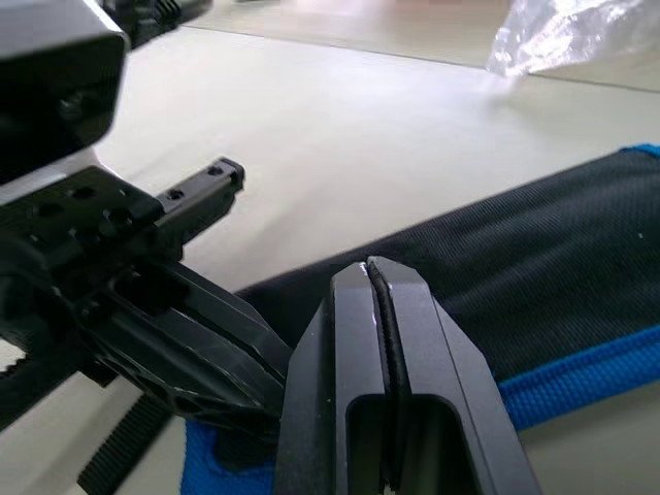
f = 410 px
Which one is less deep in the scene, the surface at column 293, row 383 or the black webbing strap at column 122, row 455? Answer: surface at column 293, row 383
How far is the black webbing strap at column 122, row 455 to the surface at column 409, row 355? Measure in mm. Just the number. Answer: 115
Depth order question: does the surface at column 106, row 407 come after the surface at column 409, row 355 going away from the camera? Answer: yes
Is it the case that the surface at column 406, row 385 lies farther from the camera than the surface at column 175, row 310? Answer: no
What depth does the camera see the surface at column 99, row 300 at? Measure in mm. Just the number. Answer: 116
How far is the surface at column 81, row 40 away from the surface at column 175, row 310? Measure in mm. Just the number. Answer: 74
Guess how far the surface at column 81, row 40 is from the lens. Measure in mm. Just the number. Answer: 86
